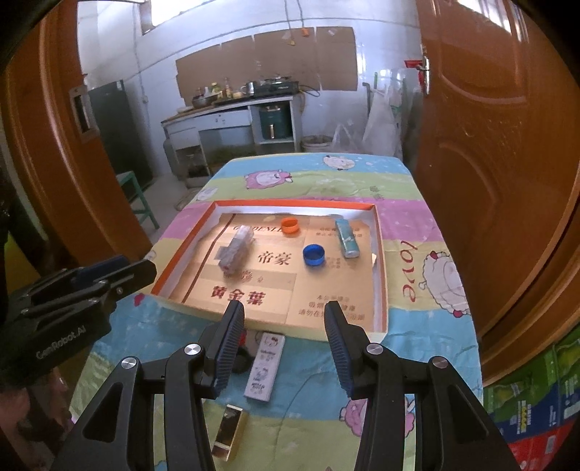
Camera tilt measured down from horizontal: 40°
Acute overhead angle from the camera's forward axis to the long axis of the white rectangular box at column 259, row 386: 16°
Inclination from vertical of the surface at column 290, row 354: 90°
